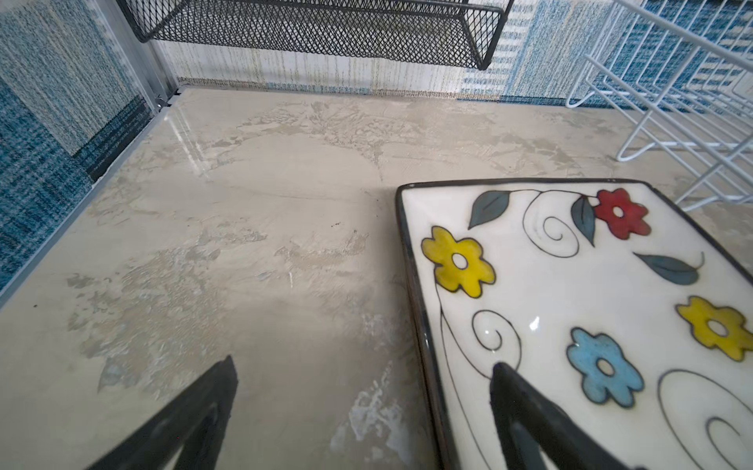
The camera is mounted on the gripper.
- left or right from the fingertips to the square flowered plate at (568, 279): Right
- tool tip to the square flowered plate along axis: 72 millimeters
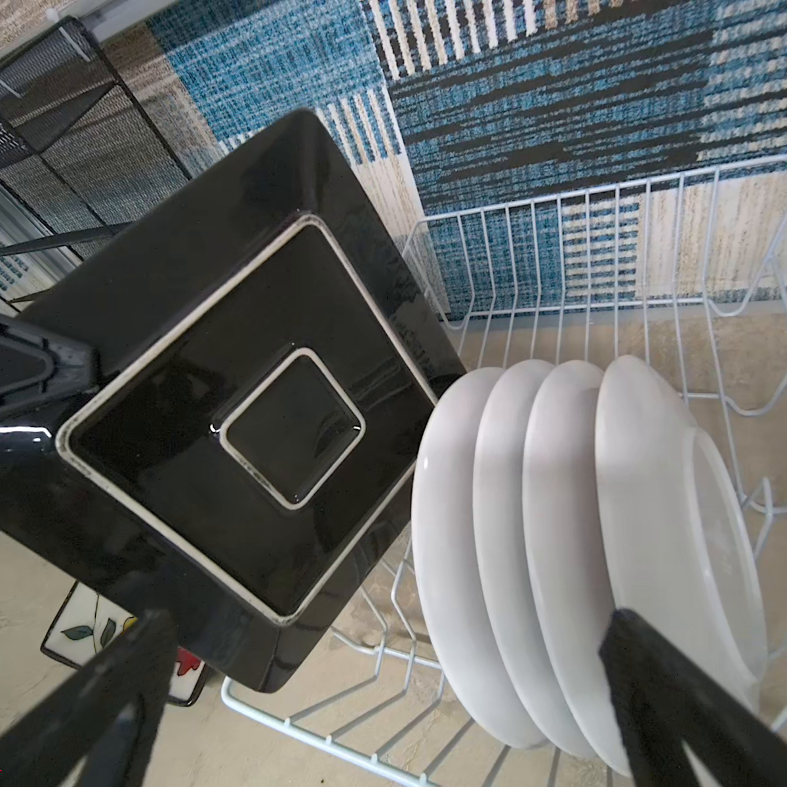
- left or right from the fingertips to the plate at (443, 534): Right
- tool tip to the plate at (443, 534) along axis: 91 millimeters
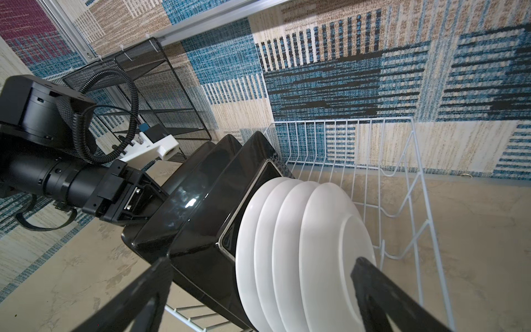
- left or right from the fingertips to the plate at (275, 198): Right
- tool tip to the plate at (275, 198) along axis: 135 millimeters
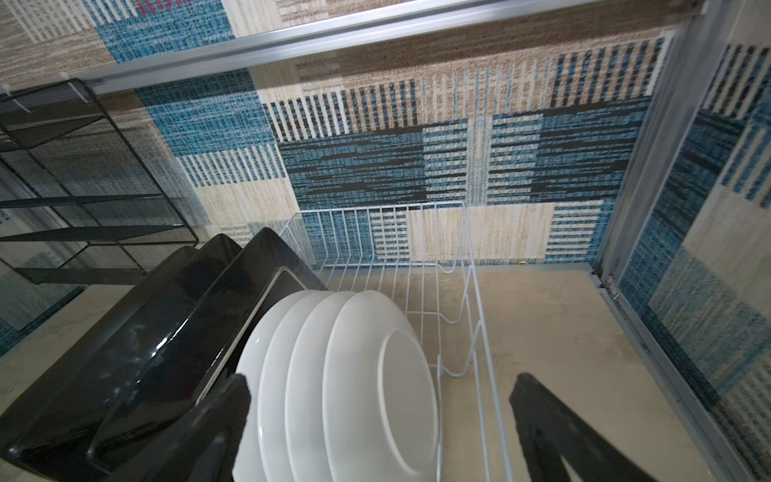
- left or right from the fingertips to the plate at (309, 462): Left
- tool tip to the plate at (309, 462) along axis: 40 millimeters
